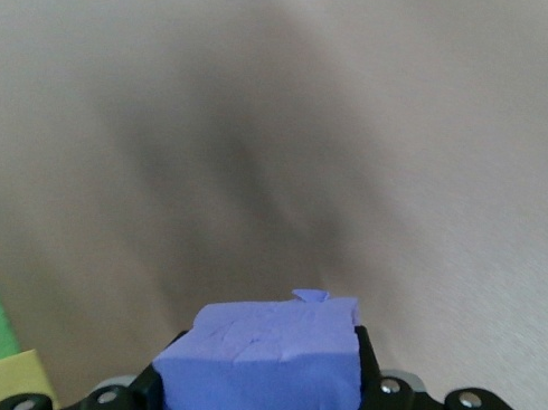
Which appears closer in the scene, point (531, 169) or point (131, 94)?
point (531, 169)

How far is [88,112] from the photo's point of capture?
0.257 metres

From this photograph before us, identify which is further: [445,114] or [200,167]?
[200,167]

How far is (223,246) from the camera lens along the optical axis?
23.0 centimetres

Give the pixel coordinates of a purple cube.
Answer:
(265, 377)

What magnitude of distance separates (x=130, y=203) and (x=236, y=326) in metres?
0.126

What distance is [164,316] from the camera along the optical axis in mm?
236

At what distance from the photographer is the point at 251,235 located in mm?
226

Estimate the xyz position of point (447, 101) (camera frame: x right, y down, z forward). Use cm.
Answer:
(8.4, -5.0, 20.3)

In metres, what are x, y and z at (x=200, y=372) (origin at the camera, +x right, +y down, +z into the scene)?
(-0.020, 0.046, 0.123)

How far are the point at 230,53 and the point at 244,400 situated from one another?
0.180 meters

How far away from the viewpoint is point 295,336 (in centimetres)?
13.4

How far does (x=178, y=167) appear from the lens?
239mm

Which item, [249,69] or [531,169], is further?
[249,69]

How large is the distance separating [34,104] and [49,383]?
16.3 centimetres

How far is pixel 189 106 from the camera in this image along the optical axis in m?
0.240

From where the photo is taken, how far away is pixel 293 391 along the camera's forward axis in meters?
0.115

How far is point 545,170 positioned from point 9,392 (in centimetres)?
28.3
